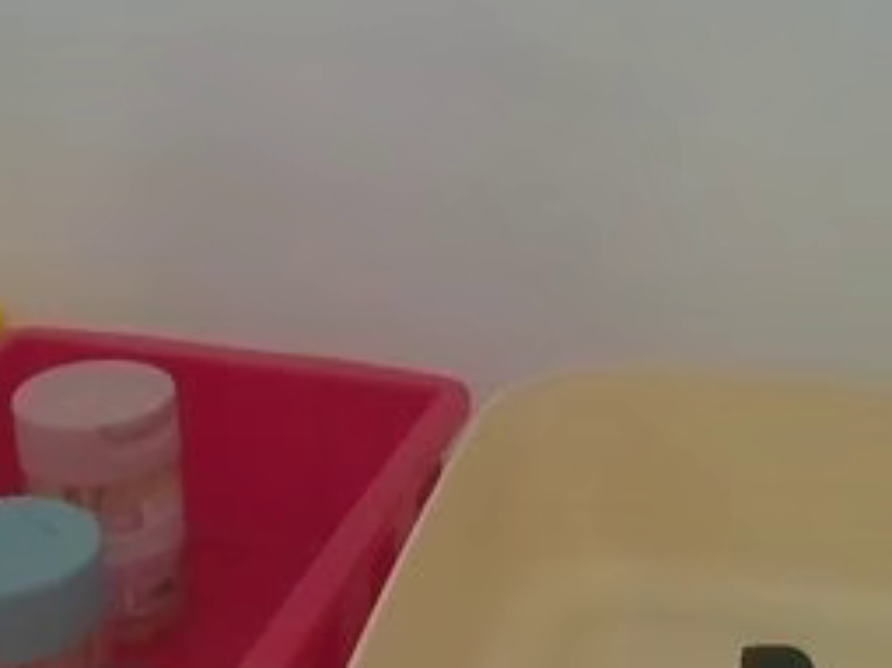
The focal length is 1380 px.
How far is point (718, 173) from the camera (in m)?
0.47
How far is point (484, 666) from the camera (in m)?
0.42
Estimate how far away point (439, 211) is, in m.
0.51
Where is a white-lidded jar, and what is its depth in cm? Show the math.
Pixel: (96, 424)
Edges: (89, 361), (123, 631)
Size in pixels = √((123 − 89)² + (631 − 361)²) = 272 px
True size ≈ 8.5 cm
Depth = focal length × true size / size in pixels = 1380 × 8.5 / 272 = 43.1 cm
